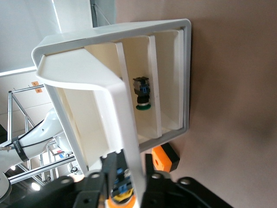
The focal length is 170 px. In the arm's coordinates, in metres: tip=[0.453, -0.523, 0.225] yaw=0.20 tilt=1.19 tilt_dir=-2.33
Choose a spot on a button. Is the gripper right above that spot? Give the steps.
Button: at (121, 194)
Going straight down, the gripper lands at: (129, 169)
Gap right in the image ≈ 0.004 m
Gap up in the image ≈ -0.031 m
Image right, in the arm's axes = (cos(yaw), sin(yaw)) = (cos(0.20), sin(0.20)) = (0.980, 0.199)
Image up, in the arm's axes = (-sin(yaw), cos(yaw)) = (-0.199, 0.980)
Move = gap right · image right + gap up · image up = 0.004 · (0.980, 0.199) + (-0.031) · (-0.199, 0.980) = (0.010, -0.030) m
Goal = tip + move = (0.453, -0.523) + (0.010, -0.030) = (0.463, -0.553) m
Length of the move = √(0.010² + (-0.030)²) = 0.032 m
Lined up (within 0.02 m)? 0.032 ≥ 0.02, so no
